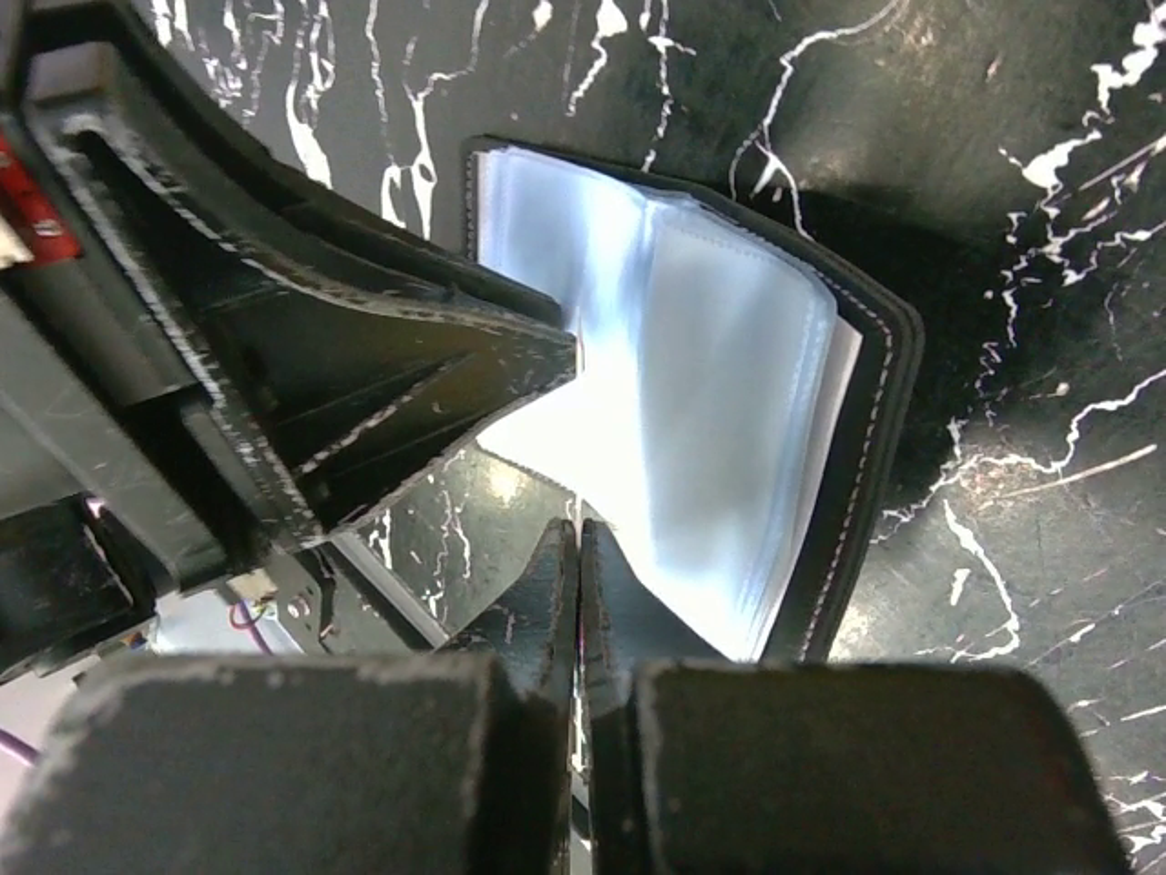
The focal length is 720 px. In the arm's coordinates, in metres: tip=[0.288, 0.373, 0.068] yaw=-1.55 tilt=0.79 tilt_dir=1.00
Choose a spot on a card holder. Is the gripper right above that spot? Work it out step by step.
Card holder: pixel (729, 400)
Going straight down, the gripper lands at: (672, 477)
Offset right in the image ≈ 0.015 m
Offset up in the image ≈ 0.026 m
Image right, in the arm's axes = (cos(yaw), sin(yaw)) = (cos(-1.55), sin(-1.55)) = (0.021, -1.000)
Image up, in the arm's axes = (-sin(yaw), cos(yaw)) = (1.000, 0.021)
Move = offset right × image right + offset up × image up = 0.015 × (0.021, -1.000) + 0.026 × (1.000, 0.021) = (0.026, -0.014) m
New position = tip + move = (0.288, 0.373) + (0.026, -0.014) = (0.314, 0.359) m
Length of the move = √(0.026² + (-0.014)²) = 0.030 m
Lined up (within 0.02 m)? 0.030 ≥ 0.02, so no
